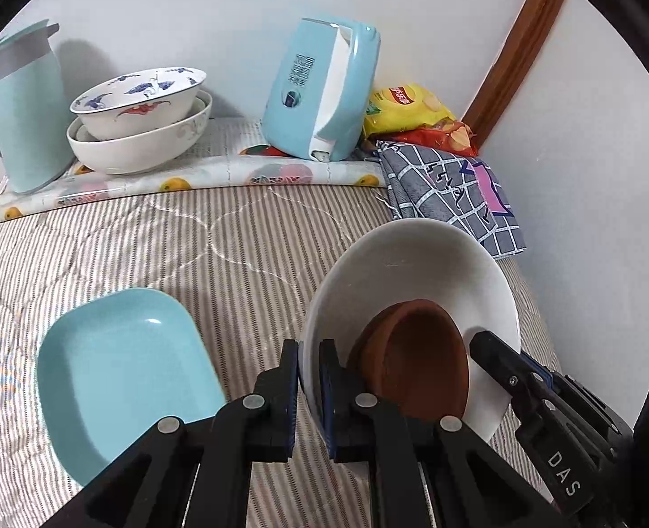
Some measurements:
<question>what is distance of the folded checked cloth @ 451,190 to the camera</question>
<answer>Roughly 37.0 centimetres from the viewpoint.</answer>
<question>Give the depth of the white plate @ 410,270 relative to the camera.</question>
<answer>14.4 centimetres or so.</answer>
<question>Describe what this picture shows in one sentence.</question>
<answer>A black robot gripper reaches over a striped quilted cover with a light blue dish and a large white bowl holding a brown bowl, while more bowls, a pitcher, a blue and white appliance, snack packets and a folded cloth sit behind.</answer>
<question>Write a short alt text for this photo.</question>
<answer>Robot gripper above bowls and dishes on a striped quilted cloth.</answer>
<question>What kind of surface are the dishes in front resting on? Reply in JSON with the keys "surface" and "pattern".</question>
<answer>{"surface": "quilted fabric cover", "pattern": "striped"}</answer>
